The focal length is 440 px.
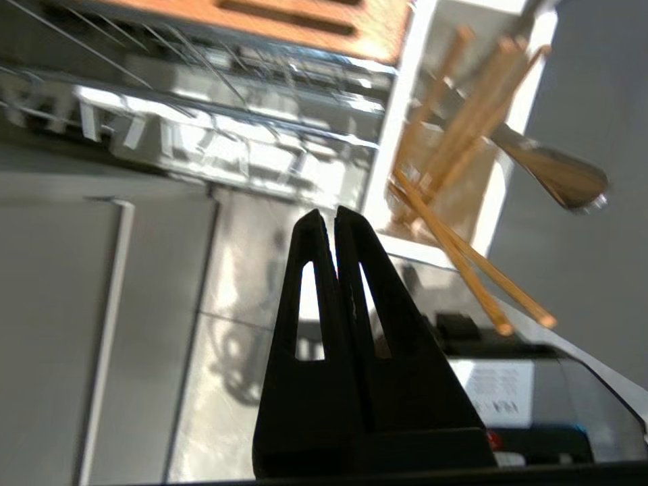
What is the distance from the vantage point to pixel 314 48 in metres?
0.260

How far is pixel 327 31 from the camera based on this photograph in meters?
0.258

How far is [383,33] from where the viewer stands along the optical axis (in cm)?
25.7

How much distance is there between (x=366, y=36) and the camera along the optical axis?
0.846 feet

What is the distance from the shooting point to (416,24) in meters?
0.254

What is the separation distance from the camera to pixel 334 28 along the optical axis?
25.8 centimetres

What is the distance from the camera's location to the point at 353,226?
125 millimetres
